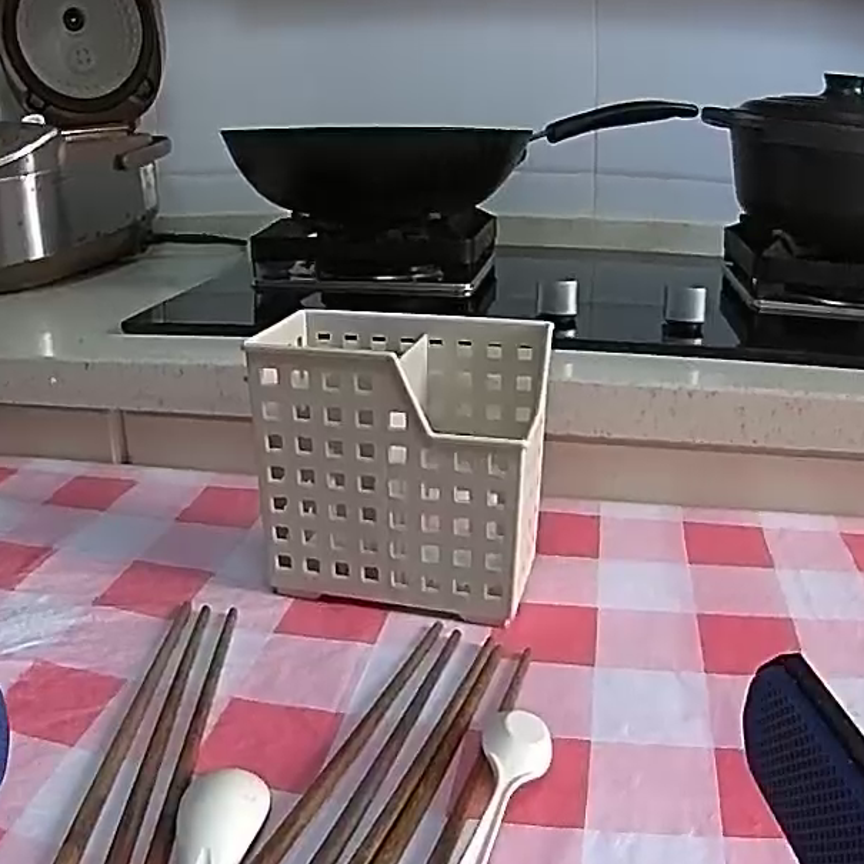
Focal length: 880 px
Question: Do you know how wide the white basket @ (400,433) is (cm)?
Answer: ~15 centimetres.

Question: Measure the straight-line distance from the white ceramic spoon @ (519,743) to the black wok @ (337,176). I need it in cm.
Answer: ~56 centimetres.

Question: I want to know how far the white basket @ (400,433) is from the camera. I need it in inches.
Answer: ~17 inches.

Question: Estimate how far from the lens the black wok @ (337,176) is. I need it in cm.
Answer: ~77 centimetres.

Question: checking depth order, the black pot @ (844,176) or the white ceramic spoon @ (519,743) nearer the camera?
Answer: The white ceramic spoon.

